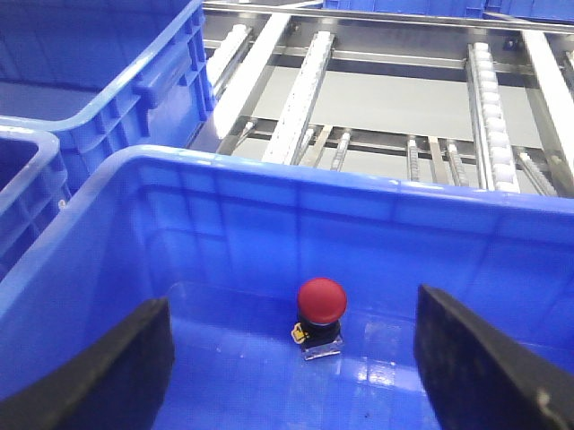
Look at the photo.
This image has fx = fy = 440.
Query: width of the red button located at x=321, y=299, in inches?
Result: About 1.4 inches.
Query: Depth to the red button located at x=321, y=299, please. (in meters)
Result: About 0.331 meters.
